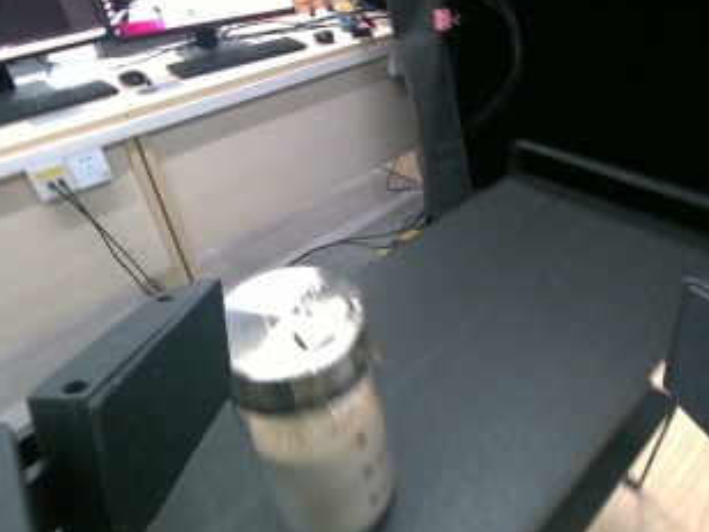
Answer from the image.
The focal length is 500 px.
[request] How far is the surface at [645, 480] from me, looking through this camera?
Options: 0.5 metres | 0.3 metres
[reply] 0.5 metres
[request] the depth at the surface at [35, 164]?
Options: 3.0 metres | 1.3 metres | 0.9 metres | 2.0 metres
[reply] 1.3 metres
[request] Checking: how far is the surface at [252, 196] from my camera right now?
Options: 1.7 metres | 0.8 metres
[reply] 1.7 metres
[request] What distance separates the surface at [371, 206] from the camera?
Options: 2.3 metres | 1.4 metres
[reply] 2.3 metres
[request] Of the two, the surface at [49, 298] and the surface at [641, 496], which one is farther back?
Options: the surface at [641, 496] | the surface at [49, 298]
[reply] the surface at [49, 298]
